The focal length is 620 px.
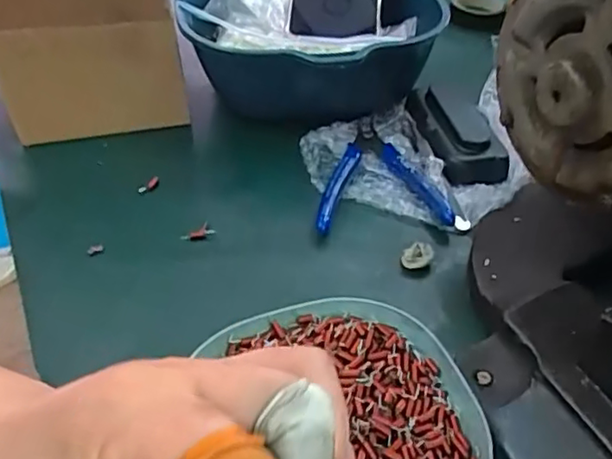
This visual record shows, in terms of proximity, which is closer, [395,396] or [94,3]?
[395,396]

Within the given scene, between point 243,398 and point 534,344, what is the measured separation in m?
0.178

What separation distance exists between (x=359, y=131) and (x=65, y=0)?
21.4 cm

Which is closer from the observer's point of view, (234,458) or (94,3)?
(234,458)

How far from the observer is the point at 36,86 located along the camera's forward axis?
0.468 m

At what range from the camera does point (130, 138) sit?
0.482 m

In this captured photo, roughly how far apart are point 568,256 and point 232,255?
0.201 metres

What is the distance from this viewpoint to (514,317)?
0.992 ft

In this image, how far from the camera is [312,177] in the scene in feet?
1.443

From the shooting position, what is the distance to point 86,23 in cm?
43.3

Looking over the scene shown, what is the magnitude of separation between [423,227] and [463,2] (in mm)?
322

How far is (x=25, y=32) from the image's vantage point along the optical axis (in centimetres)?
43.3

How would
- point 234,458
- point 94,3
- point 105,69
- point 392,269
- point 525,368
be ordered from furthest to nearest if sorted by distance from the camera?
point 105,69
point 94,3
point 392,269
point 525,368
point 234,458

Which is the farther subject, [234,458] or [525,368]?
[525,368]

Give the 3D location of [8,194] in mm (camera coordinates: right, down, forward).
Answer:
(-201, -23, 444)

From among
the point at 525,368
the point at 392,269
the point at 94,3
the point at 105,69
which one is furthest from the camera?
the point at 105,69

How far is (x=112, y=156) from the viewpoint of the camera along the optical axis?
46.7 centimetres

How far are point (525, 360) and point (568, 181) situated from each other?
0.336ft

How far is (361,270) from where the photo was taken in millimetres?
380

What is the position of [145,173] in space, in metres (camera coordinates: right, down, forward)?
(-0.112, -0.039, 0.451)

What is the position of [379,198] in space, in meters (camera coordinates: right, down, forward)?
(0.050, -0.021, 0.424)

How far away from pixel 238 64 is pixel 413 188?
5.79 inches

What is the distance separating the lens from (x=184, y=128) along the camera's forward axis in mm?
495
